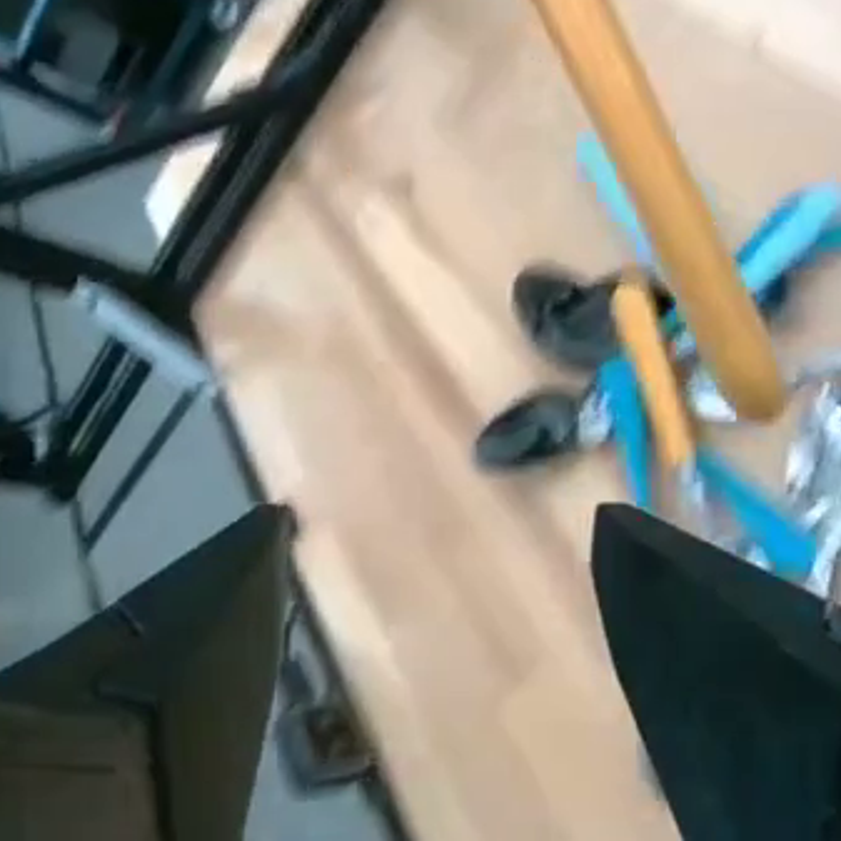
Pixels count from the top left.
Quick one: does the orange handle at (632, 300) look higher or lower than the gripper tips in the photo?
In the photo, the orange handle at (632, 300) appears higher than the gripper tips.

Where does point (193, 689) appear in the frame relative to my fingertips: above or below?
Point (193, 689) appears below the fingertips in the frame.

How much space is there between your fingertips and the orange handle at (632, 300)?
The fingertips are 0.317 meters from the orange handle at (632, 300).

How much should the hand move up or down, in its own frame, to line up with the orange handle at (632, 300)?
For the arm to point straight at the orange handle at (632, 300), its up/down shift in the tool frame is 0.038 meters down.

